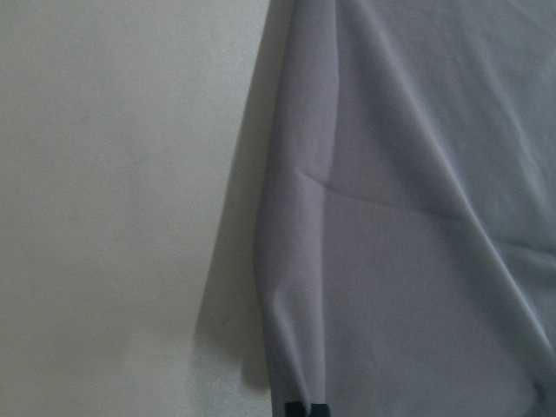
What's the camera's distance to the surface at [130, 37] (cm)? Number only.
16.9

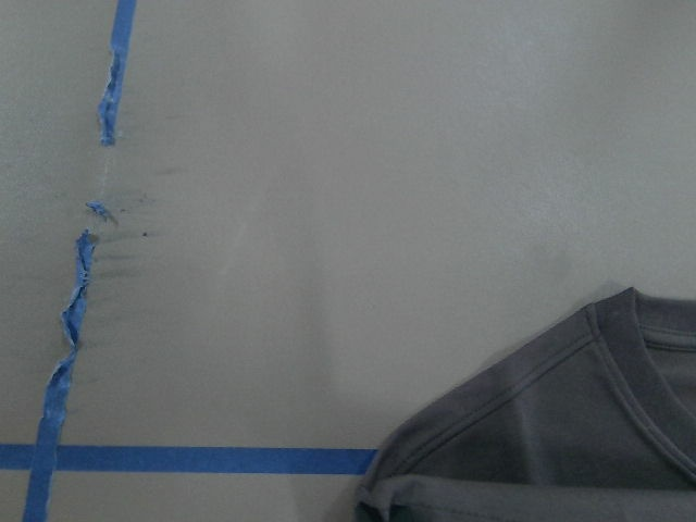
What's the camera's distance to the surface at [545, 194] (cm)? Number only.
25.1

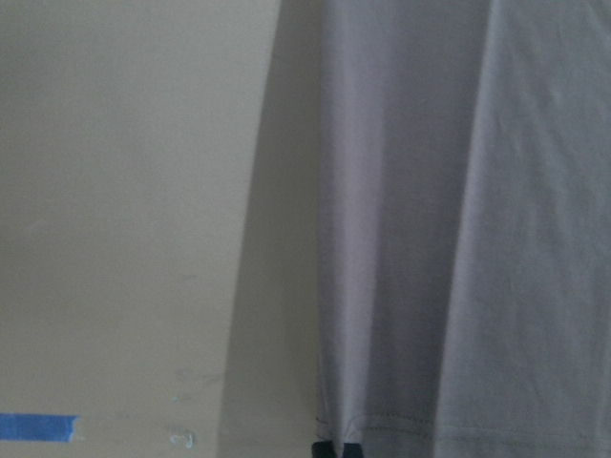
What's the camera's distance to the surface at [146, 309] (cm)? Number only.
18.6

